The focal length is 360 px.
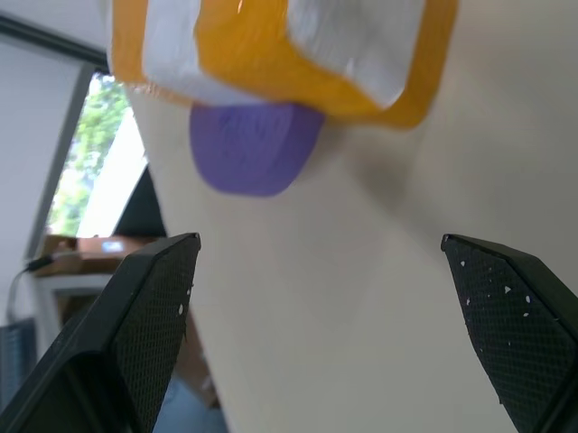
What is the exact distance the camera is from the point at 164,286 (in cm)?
7.4

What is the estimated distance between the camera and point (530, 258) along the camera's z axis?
7.5 centimetres

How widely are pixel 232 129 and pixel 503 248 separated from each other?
153 mm

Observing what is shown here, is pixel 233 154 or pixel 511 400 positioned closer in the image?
pixel 511 400

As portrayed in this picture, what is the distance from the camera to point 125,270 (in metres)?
0.070

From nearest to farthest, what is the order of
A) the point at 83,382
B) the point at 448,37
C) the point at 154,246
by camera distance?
the point at 83,382
the point at 154,246
the point at 448,37

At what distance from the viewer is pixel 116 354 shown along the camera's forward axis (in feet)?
0.185

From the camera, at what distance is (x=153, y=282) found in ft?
0.228

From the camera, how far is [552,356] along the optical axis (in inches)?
2.39

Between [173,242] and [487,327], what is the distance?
0.076 metres

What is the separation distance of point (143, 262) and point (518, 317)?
76 millimetres

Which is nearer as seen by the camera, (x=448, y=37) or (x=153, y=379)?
(x=153, y=379)

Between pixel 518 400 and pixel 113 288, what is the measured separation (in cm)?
8.1

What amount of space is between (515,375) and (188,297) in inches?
2.93

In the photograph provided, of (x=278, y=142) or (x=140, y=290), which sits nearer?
(x=140, y=290)

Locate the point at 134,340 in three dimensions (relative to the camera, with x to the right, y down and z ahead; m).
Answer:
(-0.027, 0.021, 0.061)

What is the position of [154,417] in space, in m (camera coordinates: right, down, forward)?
(-0.026, 0.039, 0.068)

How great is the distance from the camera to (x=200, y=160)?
22.7cm

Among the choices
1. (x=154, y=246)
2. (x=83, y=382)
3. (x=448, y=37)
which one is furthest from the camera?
(x=448, y=37)

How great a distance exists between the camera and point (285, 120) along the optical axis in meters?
0.169

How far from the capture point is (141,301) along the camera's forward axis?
64 millimetres

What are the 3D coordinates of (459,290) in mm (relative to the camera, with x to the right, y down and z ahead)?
(45, 19, 94)

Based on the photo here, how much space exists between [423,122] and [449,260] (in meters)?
0.098
